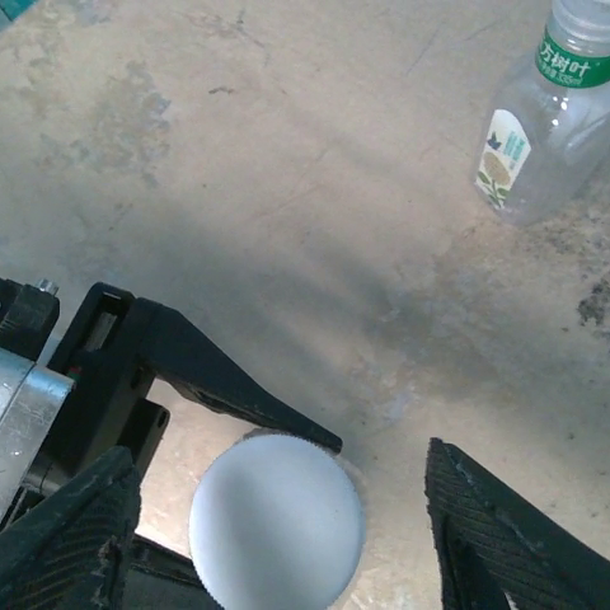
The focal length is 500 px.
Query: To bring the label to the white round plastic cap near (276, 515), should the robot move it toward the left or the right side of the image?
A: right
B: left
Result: B
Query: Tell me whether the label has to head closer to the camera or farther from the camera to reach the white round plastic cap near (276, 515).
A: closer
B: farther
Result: A
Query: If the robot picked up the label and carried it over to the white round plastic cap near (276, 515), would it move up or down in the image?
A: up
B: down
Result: B
